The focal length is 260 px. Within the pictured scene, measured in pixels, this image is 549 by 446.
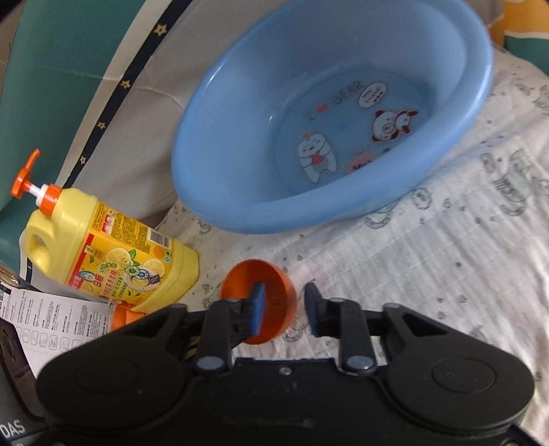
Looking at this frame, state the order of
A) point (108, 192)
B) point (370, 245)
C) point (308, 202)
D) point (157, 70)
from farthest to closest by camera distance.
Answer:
point (108, 192), point (157, 70), point (370, 245), point (308, 202)

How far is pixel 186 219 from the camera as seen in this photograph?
0.33 meters

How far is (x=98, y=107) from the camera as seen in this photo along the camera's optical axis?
25.5 centimetres

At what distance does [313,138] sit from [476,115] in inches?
7.29

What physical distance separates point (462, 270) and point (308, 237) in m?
0.12

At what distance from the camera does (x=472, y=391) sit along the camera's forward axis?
3.7 cm

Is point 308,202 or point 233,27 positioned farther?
point 233,27

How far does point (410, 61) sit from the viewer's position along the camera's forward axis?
18.4 centimetres

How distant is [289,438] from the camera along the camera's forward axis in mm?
35

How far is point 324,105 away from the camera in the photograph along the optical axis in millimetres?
255

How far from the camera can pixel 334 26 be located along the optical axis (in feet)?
0.66

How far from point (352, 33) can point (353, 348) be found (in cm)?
27.6

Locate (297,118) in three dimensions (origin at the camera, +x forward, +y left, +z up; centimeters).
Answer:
(27.3, -1.5, 12.4)

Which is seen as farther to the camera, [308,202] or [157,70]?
[157,70]

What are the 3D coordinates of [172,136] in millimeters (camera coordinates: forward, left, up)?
(308, 152, 123)

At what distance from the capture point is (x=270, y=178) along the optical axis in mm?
252

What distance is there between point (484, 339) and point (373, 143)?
17.7cm

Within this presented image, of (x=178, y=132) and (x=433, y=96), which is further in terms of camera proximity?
(x=178, y=132)

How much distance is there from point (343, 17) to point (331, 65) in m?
0.07

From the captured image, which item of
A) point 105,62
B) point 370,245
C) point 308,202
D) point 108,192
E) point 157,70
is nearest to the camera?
point 308,202

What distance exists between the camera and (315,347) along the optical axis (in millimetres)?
173

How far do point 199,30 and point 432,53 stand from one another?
0.24 metres

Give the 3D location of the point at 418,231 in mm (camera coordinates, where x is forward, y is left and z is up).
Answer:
(157, -91, -3)
